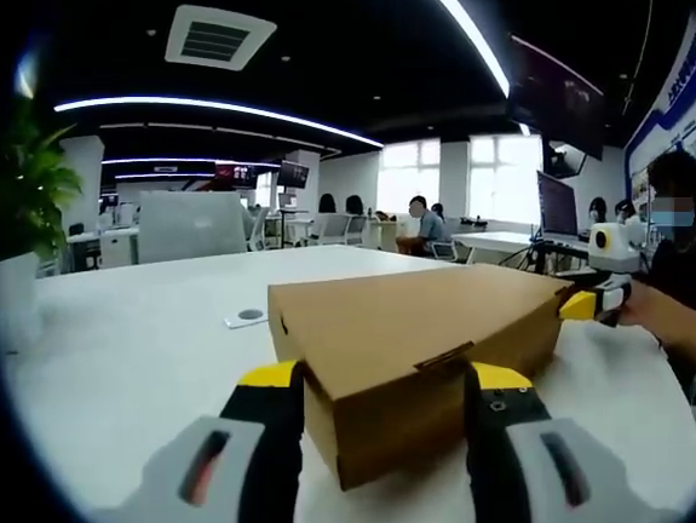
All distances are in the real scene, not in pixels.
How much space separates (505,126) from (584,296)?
5.07m

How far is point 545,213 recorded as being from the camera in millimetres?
669

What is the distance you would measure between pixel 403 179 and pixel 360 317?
5.70 meters

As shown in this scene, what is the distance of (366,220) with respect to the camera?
12.935 feet

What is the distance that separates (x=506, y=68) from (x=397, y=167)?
3765 millimetres

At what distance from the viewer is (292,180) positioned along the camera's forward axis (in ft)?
11.79

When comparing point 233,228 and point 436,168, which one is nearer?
point 233,228

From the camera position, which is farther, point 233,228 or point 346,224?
point 346,224

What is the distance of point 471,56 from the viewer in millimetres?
1963

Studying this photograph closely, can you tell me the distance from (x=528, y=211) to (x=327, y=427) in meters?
4.96

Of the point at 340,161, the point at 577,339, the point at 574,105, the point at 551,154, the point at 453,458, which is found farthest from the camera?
the point at 340,161

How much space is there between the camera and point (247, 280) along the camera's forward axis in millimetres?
560

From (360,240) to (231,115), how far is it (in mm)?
3340

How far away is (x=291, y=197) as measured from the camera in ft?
12.30

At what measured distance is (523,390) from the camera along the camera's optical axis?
7.0 centimetres

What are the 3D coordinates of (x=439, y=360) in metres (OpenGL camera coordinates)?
(0.042, -0.046, -0.106)

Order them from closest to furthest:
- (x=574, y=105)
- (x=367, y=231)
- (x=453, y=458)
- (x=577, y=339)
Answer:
(x=453, y=458), (x=577, y=339), (x=574, y=105), (x=367, y=231)

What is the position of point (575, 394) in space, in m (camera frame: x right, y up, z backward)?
(0.221, -0.138, -0.150)

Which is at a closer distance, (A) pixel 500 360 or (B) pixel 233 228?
(A) pixel 500 360

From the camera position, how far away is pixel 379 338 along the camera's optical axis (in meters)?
0.13

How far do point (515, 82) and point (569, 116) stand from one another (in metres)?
0.31

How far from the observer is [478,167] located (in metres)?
4.31

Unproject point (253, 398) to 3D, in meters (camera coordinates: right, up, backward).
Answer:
(-0.036, -0.049, -0.079)
